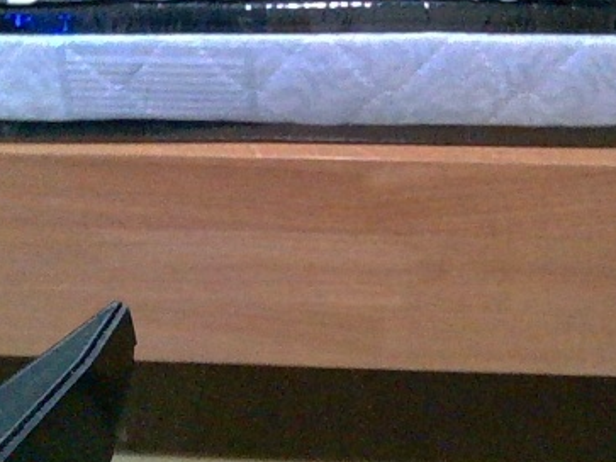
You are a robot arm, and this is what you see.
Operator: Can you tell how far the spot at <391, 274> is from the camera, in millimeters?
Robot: 414 millimeters.
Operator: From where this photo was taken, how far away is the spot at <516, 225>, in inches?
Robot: 15.2 inches.
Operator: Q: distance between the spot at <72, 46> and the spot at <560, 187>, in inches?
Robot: 11.0 inches.
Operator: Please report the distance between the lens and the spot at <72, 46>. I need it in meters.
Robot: 0.369 meters.
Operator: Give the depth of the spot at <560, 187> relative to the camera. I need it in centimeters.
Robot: 36.8 centimeters.
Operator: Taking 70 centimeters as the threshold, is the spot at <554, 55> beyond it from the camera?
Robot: No.
